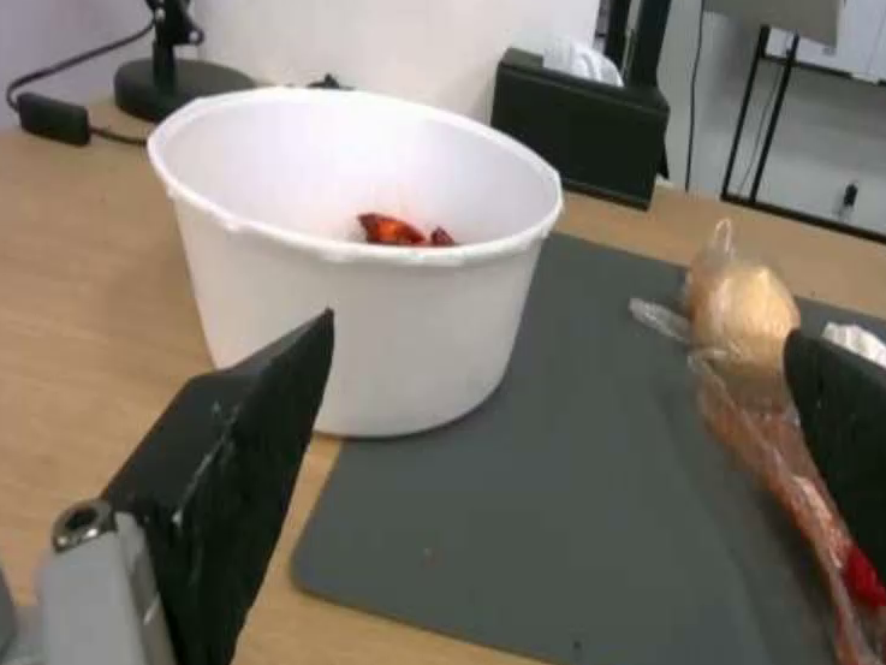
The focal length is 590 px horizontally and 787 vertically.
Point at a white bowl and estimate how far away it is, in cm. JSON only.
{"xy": [269, 173], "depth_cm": 39.3}
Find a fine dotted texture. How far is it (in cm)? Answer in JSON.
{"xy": [574, 524], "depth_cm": 29.3}
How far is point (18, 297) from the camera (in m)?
0.34
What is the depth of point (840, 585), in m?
0.27
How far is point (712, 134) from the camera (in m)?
2.96
